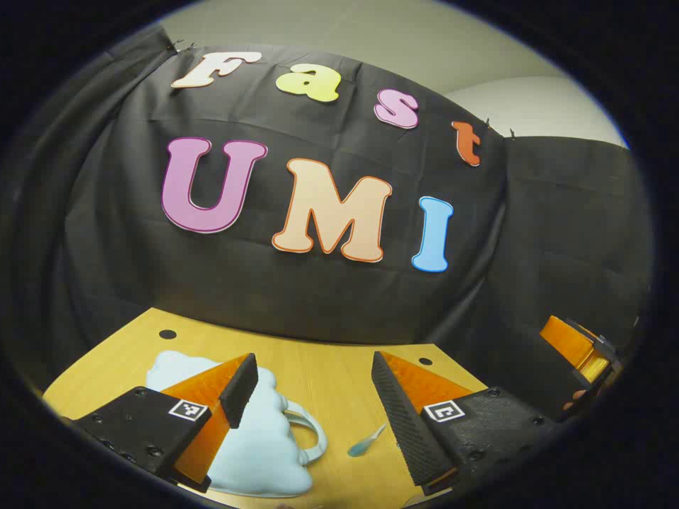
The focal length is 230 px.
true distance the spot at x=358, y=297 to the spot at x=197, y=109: 33.3 inches
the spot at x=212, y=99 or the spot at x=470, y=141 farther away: the spot at x=470, y=141
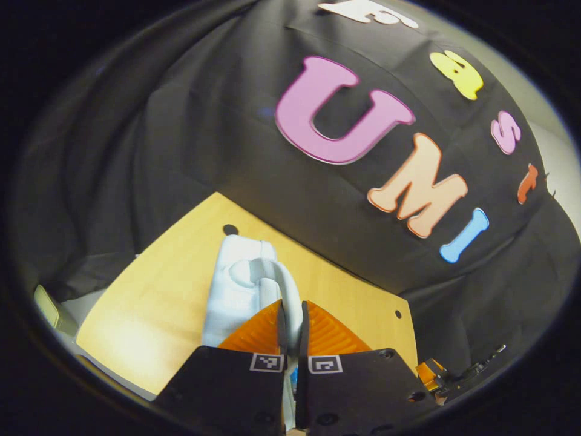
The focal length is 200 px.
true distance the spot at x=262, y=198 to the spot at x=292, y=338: 22.3 inches
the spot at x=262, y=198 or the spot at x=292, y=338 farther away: the spot at x=262, y=198
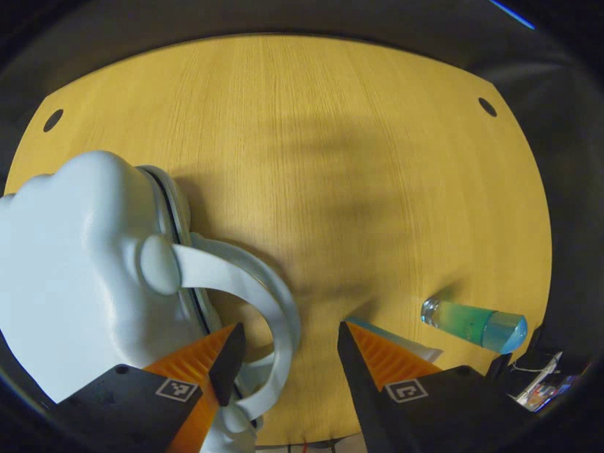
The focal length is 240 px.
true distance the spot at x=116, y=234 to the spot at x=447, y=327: 10.8 inches
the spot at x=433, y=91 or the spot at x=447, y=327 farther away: the spot at x=433, y=91
